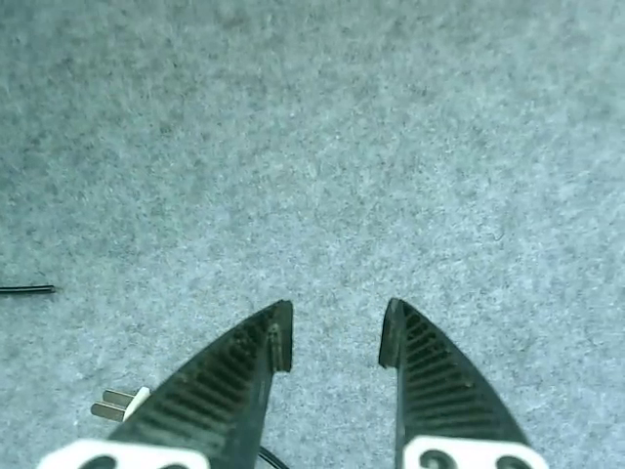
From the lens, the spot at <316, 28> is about 18.8cm away.
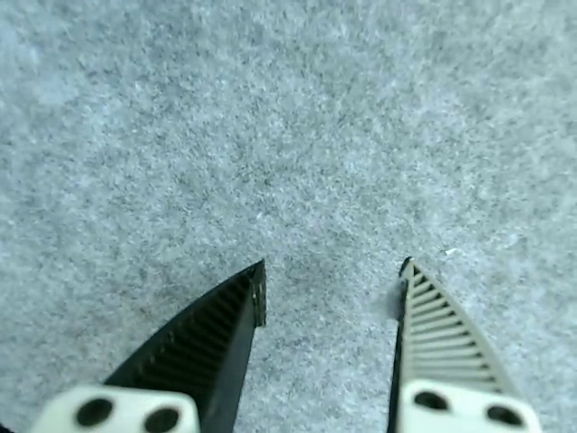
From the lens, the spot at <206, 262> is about 14.1cm away.
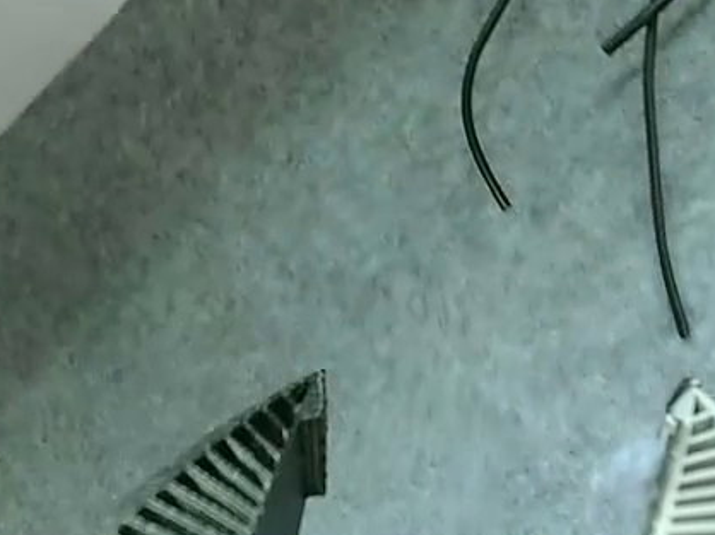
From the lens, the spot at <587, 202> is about 27.2cm away.
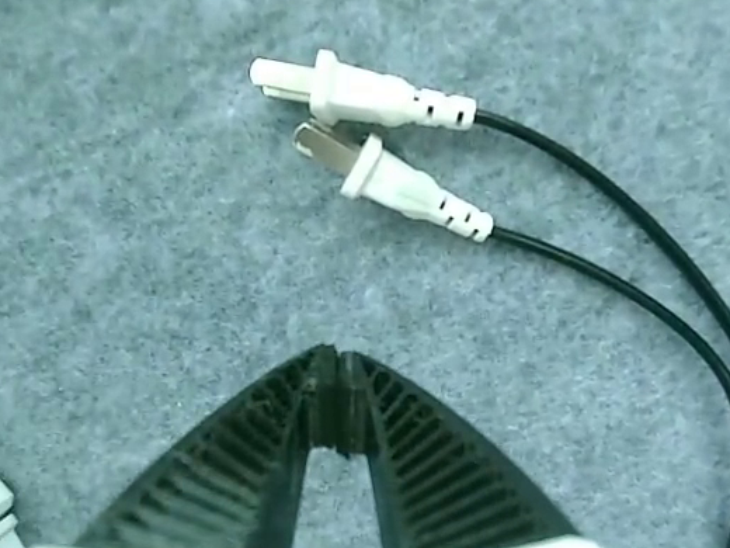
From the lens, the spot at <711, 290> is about 15.1cm away.
